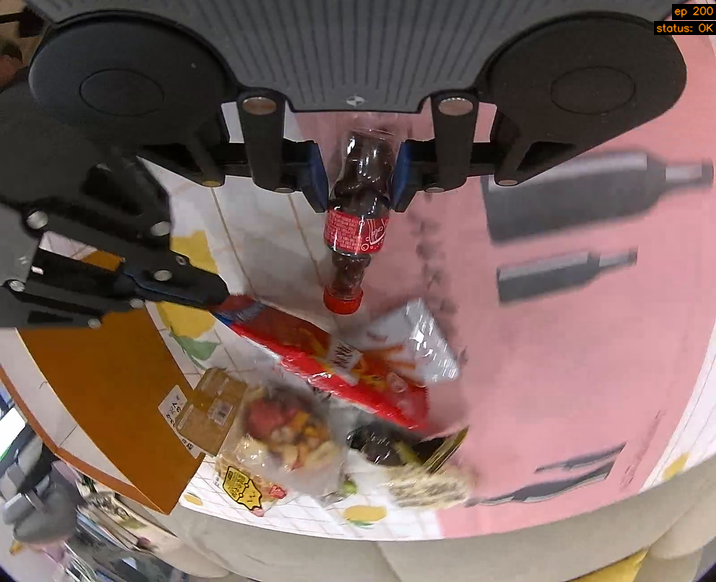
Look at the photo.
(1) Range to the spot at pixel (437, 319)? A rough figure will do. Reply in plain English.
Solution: Roughly 19 cm.
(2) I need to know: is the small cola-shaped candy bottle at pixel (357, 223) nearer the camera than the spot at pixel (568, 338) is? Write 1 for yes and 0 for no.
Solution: 1
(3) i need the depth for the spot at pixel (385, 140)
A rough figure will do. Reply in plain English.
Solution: Approximately 13 cm.
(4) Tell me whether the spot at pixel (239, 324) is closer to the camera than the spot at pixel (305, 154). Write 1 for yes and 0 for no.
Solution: 0
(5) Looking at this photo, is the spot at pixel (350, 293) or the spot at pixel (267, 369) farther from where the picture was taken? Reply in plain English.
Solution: The spot at pixel (267, 369), it's more distant.
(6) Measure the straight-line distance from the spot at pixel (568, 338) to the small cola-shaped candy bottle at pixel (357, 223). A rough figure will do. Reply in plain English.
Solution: Close to 16 cm.
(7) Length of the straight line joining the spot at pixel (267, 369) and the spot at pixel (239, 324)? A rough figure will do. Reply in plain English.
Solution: Around 9 cm, point to point.
